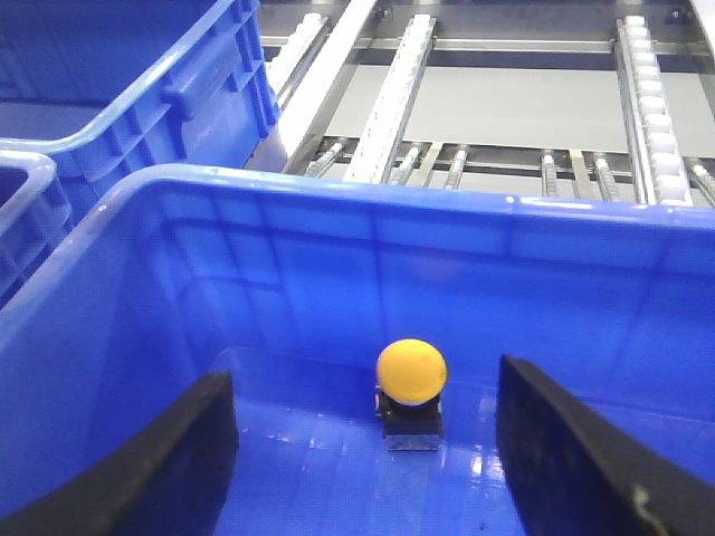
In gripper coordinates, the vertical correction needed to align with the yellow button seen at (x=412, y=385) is 93mm down.
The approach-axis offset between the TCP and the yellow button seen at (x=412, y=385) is 146mm.
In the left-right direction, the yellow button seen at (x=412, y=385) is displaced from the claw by 28mm right.
